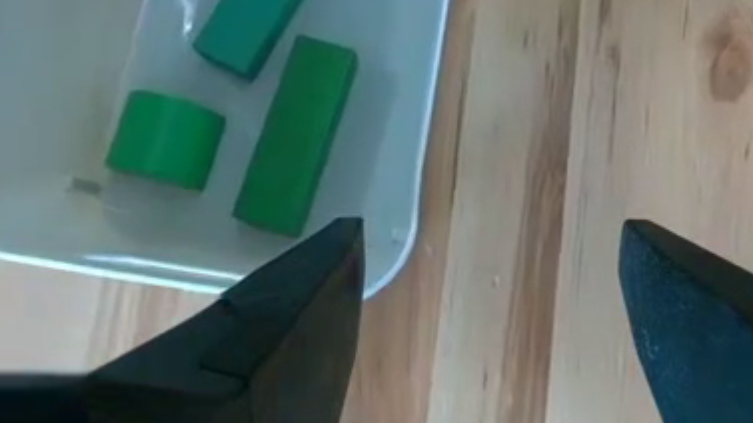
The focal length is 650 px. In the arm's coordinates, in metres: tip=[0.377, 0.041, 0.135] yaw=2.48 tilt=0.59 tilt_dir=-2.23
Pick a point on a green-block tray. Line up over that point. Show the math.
Green-block tray: pixel (422, 74)
Going straight down, the gripper lands at: (471, 280)
Offset right in the image ≈ -0.020 m
Offset up in the image ≈ 0.083 m
Image right, in the arm's axes = (cos(yaw), sin(yaw)) = (cos(2.48), sin(2.48)) = (-0.789, 0.614)
Image up, in the arm's axes = (-sin(yaw), cos(yaw)) = (-0.614, -0.789)
Move = offset right × image right + offset up × image up = -0.020 × (-0.789, 0.614) + 0.083 × (-0.614, -0.789) = (-0.035, -0.078) m
Target = tip + move = (0.377, 0.041) + (-0.035, -0.078) = (0.342, -0.037) m
Distance to move = √((-0.035)² + (-0.078)²) = 0.085 m
Already lined up (within 0.02 m)? 0.085 ≥ 0.02, so no
